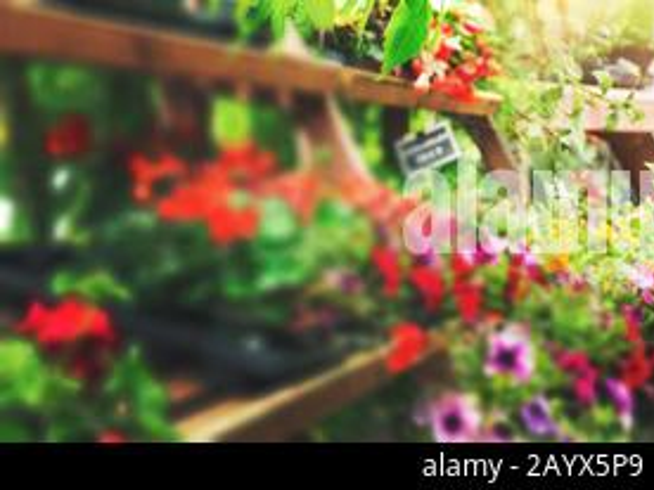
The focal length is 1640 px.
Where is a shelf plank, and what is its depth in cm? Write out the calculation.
Pixel: (295, 401)
Edges: (183, 439), (444, 349)
Size in the image = √((444 − 183)² + (439 − 349)²) = 276 px
Actual size ≈ 48.0 cm
Depth = focal length × actual size ÷ size in the image = 1640 × 48.0 ÷ 276 = 285.2 cm
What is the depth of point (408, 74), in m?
2.837
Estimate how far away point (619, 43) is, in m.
2.977
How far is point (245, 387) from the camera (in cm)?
271.5
